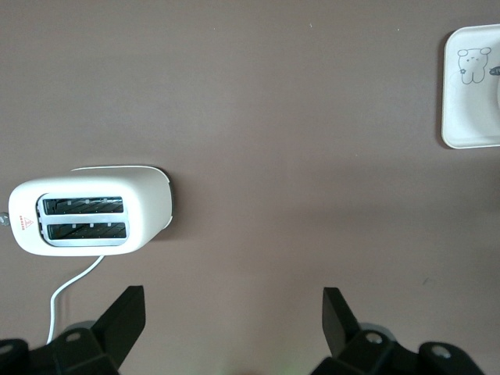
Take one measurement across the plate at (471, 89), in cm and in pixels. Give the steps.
Physical size ≈ 22.2 cm
Edges: (471, 26), (471, 148)
Apparent size = 148 - 26 = 122 px
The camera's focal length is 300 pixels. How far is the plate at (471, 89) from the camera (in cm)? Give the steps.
Depth = focal length * physical size / apparent size = 300 * 22.2 / 122 = 54.6 cm
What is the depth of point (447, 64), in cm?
56.4
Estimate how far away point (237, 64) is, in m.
0.578
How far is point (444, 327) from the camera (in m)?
0.663
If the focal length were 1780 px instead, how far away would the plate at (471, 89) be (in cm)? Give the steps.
Depth = focal length * physical size / apparent size = 1780 * 22.2 / 122 = 323.9 cm
